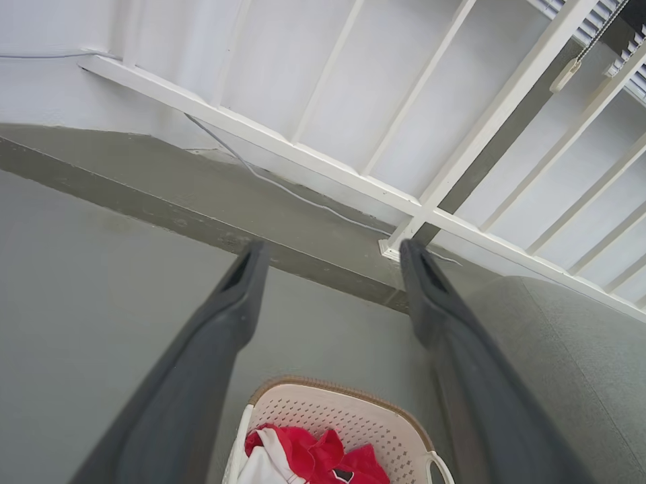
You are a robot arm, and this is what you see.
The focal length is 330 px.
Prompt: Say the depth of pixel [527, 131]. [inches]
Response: 37.5 in

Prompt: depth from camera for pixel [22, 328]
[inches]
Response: 18.6 in

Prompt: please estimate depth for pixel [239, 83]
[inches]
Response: 35.9 in

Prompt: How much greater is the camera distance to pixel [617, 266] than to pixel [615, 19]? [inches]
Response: 14.4 in

